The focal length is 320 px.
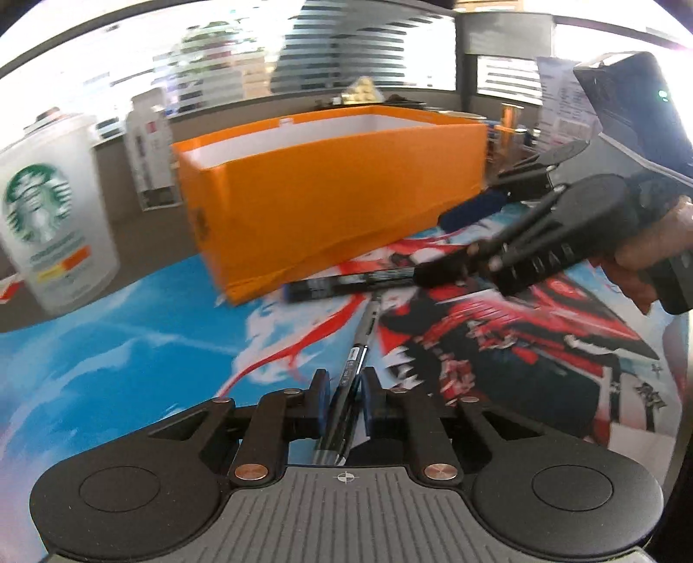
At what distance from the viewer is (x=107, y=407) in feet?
0.509

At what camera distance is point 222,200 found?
0.592 ft

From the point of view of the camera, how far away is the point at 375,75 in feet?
1.741

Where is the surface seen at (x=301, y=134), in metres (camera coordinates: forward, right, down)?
(0.372, -0.060, -0.210)

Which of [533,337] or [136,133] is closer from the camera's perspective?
[533,337]

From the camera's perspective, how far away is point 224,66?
0.392m

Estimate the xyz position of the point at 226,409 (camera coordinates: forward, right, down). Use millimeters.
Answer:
(86, -36, 32)

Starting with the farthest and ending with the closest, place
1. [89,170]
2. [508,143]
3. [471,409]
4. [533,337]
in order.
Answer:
[508,143]
[89,170]
[533,337]
[471,409]

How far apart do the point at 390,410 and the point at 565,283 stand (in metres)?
0.229

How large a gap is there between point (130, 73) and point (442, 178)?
0.478 m

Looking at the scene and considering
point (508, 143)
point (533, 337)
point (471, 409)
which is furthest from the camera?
point (508, 143)

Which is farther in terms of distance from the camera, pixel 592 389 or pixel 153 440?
pixel 592 389

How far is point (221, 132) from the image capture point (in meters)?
0.314

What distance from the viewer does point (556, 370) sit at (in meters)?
0.167

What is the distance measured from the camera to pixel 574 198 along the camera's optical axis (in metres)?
0.136

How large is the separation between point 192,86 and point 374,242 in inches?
16.09

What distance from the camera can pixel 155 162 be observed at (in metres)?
0.372

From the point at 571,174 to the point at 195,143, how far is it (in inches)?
14.02

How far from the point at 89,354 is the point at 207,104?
16.63 inches

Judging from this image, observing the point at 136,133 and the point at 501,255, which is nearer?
the point at 501,255

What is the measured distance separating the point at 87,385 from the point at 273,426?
189mm

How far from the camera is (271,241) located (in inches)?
8.41

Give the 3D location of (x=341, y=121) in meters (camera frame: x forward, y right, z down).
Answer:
(0.392, -0.009, -0.242)
